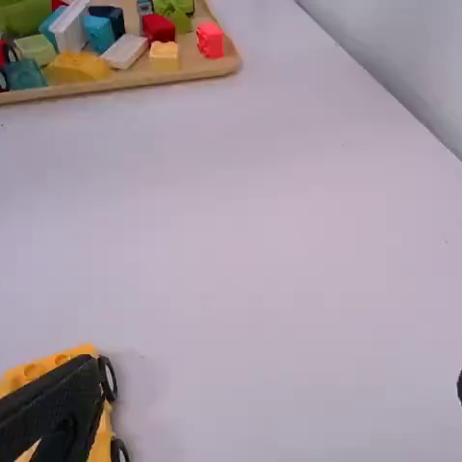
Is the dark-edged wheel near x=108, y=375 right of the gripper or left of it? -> Left
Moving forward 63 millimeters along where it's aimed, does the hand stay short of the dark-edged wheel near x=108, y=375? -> Yes
